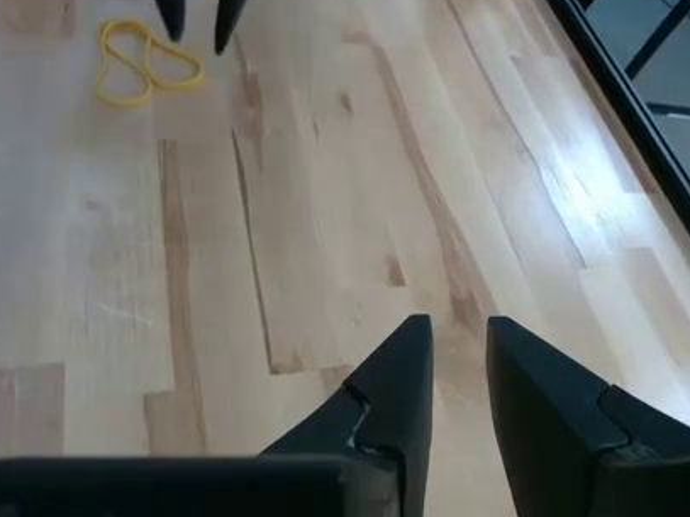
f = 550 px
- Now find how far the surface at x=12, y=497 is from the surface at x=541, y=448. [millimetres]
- 58 mm.
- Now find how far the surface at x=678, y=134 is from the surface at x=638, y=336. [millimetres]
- 2186 mm.
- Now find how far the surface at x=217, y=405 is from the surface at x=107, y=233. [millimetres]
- 109 mm.
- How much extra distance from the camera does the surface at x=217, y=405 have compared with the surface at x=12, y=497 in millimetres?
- 231 mm.
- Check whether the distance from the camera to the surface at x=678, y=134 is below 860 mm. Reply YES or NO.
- NO.
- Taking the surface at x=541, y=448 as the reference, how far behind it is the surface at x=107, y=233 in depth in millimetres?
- 232 mm.
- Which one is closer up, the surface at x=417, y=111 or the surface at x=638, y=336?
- The surface at x=638, y=336.
